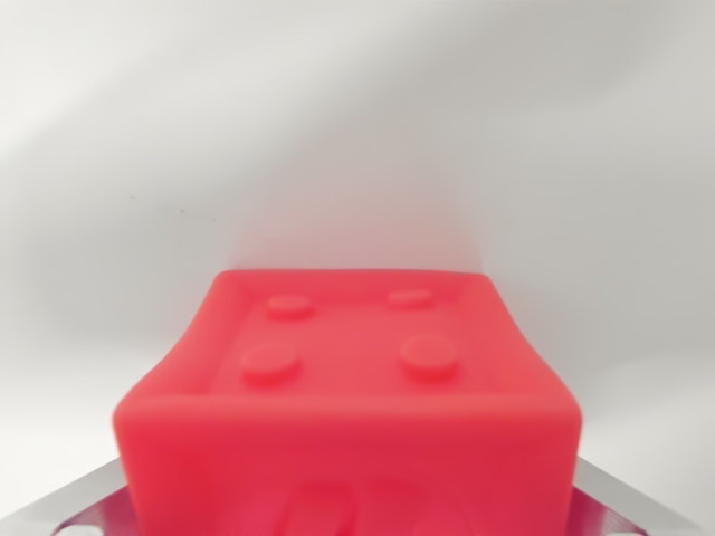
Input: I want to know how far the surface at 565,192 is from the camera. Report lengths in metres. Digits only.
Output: 0.110
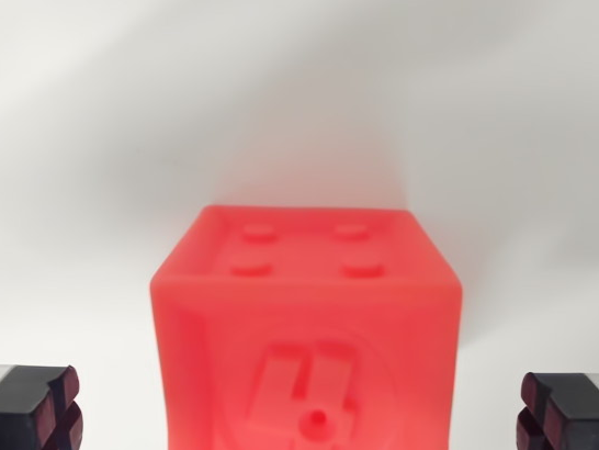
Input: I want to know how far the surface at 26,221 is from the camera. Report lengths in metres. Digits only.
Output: 0.149
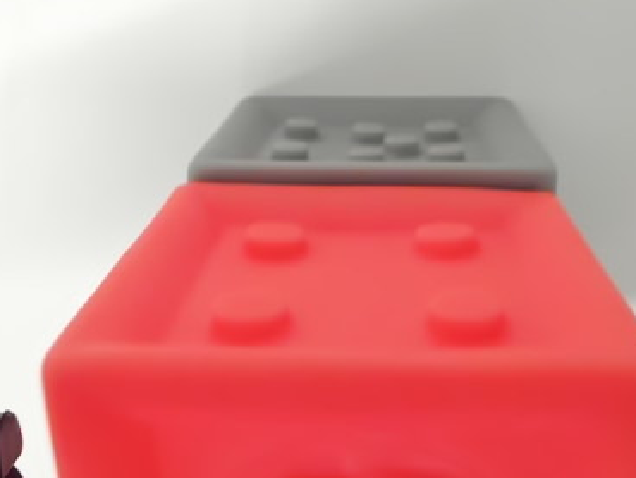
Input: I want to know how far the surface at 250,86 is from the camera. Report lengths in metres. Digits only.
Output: 0.175
